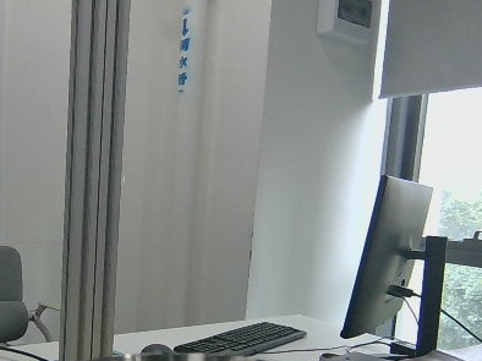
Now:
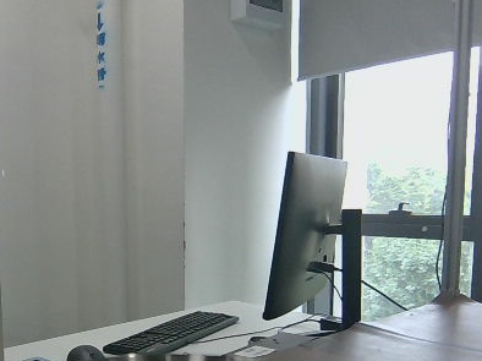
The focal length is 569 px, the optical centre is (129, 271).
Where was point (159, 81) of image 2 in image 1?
[240, 90]
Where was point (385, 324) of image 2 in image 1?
[463, 355]
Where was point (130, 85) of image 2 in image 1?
[210, 92]
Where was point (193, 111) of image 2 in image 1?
[272, 123]
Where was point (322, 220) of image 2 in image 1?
[405, 245]
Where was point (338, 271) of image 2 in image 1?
[416, 296]
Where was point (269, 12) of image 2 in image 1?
[356, 28]
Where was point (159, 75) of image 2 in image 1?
[241, 84]
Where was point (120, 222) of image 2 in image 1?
[187, 225]
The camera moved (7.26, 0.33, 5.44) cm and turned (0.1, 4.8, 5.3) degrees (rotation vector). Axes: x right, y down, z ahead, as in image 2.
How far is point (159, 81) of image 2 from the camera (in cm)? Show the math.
Same point in image 1: (240, 90)
Lens distortion: small
With the camera's turn undone = (240, 90) rotated by (-0.1, -4.8, -5.3) degrees = (174, 86)
Parallax in x = 174 - 159 = 15 px
Pixels from centre = 174 - 129 = 45 px
Depth = (focal length * move right - pixels from centre * move ahead) / parallax = (569 * 7.26 - 45 * 5.44) / 15 = (4130.94 - 244.8) / 15 = 3886.14 / 15 = 259.1 cm
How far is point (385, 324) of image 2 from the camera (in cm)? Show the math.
Same point in image 1: (463, 355)
Lens distortion: small
With the camera's turn undone = (463, 355) rotated by (-0.1, -4.8, -5.3) degrees = (408, 325)
Parallax in x = 408 - 385 = 23 px
Pixels from centre = 408 - 129 = 279 px
Depth = (focal length * move right - pixels from centre * move ahead) / parallax = (569 * 7.26 - 279 * 5.44) / 23 = (4130.94 - 1517.76) / 23 = 2613.18 / 23 = 113.6 cm
